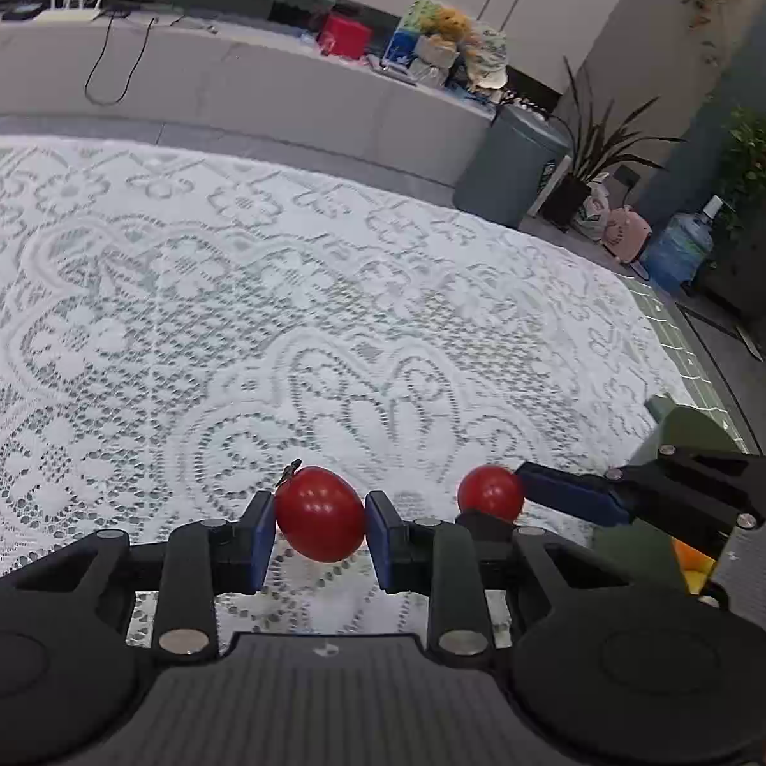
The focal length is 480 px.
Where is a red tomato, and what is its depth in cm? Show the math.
Position in the image: (321, 515)
Edges: (293, 475), (348, 555)
Size in pixels = sqrt((348 - 293)^2 + (555 - 475)^2) = 97 px
Physical size ≈ 3.3 cm
Distance from the camera = focal length * physical size / size in pixels = 480 * 3.3 / 97 = 16.3 cm
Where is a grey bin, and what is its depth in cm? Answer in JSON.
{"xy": [498, 187], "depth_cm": 132.7}
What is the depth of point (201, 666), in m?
0.054
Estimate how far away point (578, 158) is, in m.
1.567
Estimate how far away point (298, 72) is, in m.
1.152
